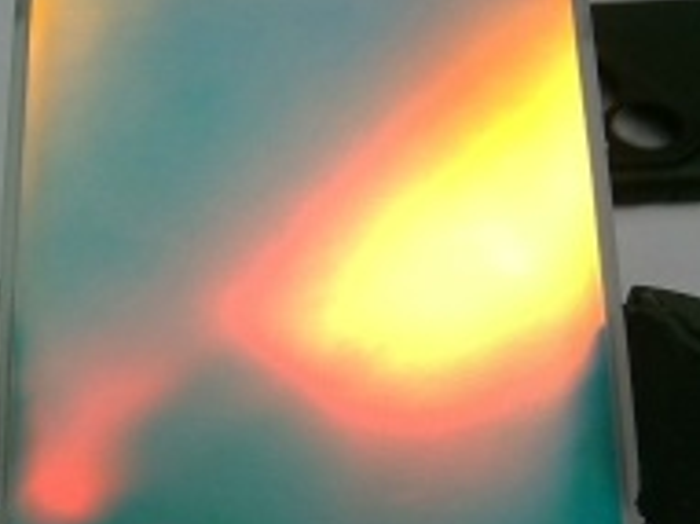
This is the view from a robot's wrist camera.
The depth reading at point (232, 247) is eight centimetres.
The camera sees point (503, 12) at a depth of ten centimetres.
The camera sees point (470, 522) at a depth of eight centimetres.
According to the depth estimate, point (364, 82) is nine centimetres from the camera.
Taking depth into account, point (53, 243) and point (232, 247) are two centimetres apart.
